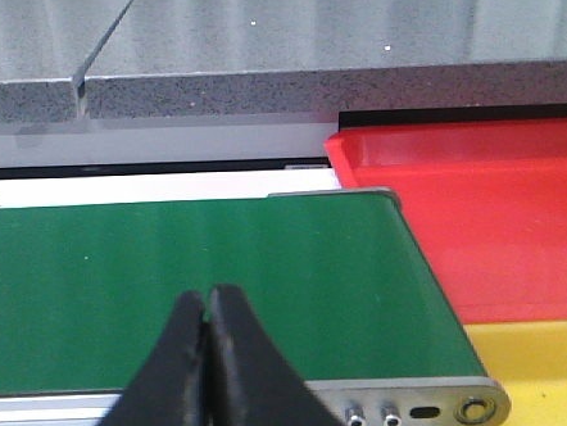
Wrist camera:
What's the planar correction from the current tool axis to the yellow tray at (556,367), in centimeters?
18.0 cm to the right / 14.4 cm down
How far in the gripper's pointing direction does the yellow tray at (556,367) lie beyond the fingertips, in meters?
roughly 0.178 m
